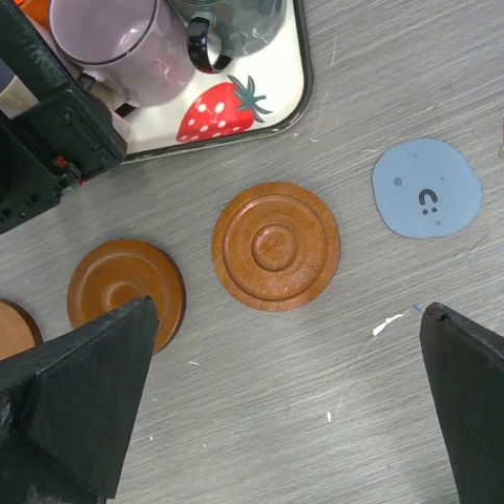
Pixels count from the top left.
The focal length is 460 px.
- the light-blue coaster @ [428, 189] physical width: 83 mm.
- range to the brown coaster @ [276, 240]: 386 mm.
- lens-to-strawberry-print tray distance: 401 mm.
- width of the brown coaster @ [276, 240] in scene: 108 mm.
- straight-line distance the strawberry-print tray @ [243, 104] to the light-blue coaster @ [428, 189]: 177 mm.
